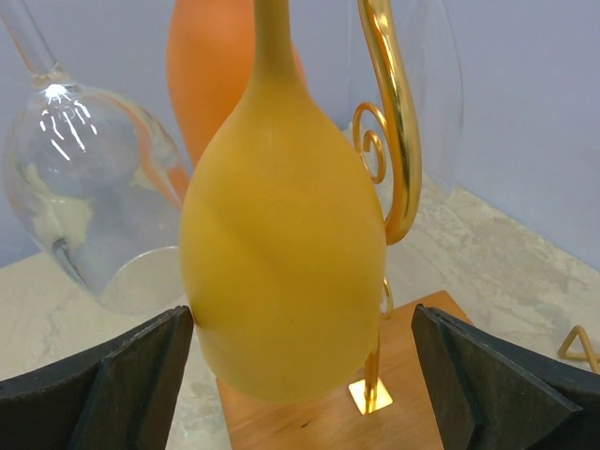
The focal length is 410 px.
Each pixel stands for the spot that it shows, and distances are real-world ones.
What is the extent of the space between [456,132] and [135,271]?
1.364 feet

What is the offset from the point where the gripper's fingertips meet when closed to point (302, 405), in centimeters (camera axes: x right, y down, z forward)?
(0.1, 9.7, 15.5)

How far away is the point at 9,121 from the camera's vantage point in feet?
1.401

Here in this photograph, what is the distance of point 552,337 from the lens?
34.1 centimetres

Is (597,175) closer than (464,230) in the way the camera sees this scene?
Yes

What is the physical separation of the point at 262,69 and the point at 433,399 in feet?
0.356

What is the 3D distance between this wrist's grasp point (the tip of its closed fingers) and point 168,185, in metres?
0.087

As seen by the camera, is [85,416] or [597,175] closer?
[85,416]

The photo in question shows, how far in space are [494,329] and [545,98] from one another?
0.726 feet

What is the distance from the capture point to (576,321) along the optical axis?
0.351 meters

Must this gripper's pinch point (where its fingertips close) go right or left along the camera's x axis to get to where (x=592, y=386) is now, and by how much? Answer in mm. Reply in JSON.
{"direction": "right", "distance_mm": 48}

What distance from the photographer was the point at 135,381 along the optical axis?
0.098 metres

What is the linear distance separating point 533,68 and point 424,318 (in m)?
0.350

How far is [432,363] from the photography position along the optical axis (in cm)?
12.5

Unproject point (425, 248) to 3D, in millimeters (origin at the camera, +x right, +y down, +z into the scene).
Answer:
(134, 26, 432)

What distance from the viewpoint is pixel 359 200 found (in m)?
0.121

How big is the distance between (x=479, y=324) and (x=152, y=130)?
0.318 metres

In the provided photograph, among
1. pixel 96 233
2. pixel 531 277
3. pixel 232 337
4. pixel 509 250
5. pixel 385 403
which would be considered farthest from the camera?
pixel 509 250

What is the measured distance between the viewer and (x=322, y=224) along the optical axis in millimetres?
114

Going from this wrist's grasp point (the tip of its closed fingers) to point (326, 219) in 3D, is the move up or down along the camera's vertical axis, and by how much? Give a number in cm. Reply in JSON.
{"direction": "up", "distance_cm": 3.9}

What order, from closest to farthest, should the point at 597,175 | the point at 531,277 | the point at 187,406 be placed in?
the point at 187,406, the point at 597,175, the point at 531,277

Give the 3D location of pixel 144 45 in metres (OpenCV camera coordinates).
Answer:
(-0.172, -0.199, 0.454)

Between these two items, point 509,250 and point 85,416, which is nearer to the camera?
point 85,416

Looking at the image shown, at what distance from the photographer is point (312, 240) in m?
0.115

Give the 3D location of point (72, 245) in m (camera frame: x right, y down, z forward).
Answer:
(-0.093, 0.008, 0.167)

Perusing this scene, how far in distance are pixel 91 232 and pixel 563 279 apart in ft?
1.340

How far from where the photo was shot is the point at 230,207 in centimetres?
11.4
